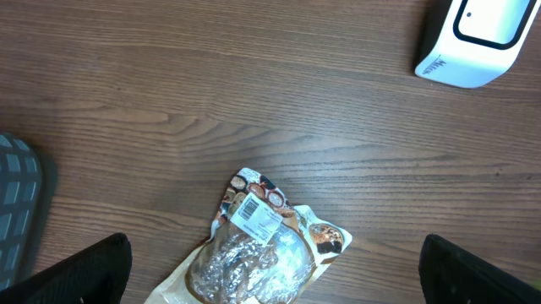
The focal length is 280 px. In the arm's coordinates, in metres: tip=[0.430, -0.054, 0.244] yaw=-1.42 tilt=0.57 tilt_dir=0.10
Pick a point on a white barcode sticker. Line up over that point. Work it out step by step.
White barcode sticker: pixel (254, 218)
Where the gripper would land: (265, 203)
Offset right in the picture ≈ -0.012 m
Offset up in the picture ≈ -0.016 m
Picture right, in the arm's axes = (cos(yaw), sin(yaw)) = (cos(-1.42), sin(-1.42)) = (0.150, -0.989)
Picture up, in the arm's axes = (-sin(yaw), cos(yaw)) = (0.989, 0.150)
Move = offset right * picture right + offset up * picture up = -0.012 * (0.150, -0.989) + (-0.016) * (0.989, 0.150) = (-0.018, 0.009) m
Target = tip + move = (0.430, -0.054) + (-0.018, 0.009) = (0.412, -0.045) m
Distance to move = sqrt((-0.018)^2 + 0.009^2) = 0.02012 m
Lined up to begin with (within 0.02 m)? 0.02012 >= 0.02, so no
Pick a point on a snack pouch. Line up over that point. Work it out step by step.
Snack pouch: pixel (271, 248)
Where the gripper would land: (265, 203)
Offset right in the picture ≈ 0.008 m
Offset up in the picture ≈ -0.049 m
Picture right, in the arm's axes = (cos(yaw), sin(yaw)) = (cos(-1.42), sin(-1.42)) = (0.150, -0.989)
Picture up, in the arm's axes = (-sin(yaw), cos(yaw)) = (0.989, 0.150)
Move = offset right * picture right + offset up * picture up = 0.008 * (0.150, -0.989) + (-0.049) * (0.989, 0.150) = (-0.047, -0.015) m
Target = tip + move = (0.430, -0.054) + (-0.047, -0.015) = (0.383, -0.069) m
Distance to move = sqrt((-0.047)^2 + (-0.015)^2) = 0.049 m
Lined up to begin with (within 0.02 m)? 0.049 >= 0.02, so no
